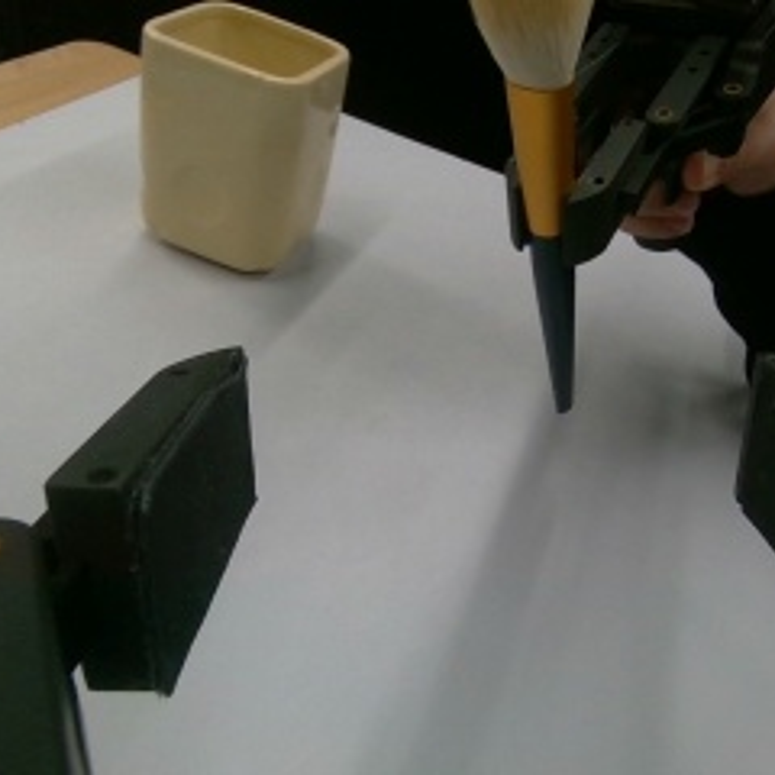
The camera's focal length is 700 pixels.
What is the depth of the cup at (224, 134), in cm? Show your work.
Actual size ≈ 9.5 cm
Opposite edges: (140, 119), (330, 155)
Apparent size = √((330 − 140)² + (155 − 119)²) = 193 px
Depth = focal length × actual size / apparent size = 700 × 9.5 / 193 = 34.5 cm
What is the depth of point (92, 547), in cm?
6.8
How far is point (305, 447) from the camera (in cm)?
30.8
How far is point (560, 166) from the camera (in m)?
0.171
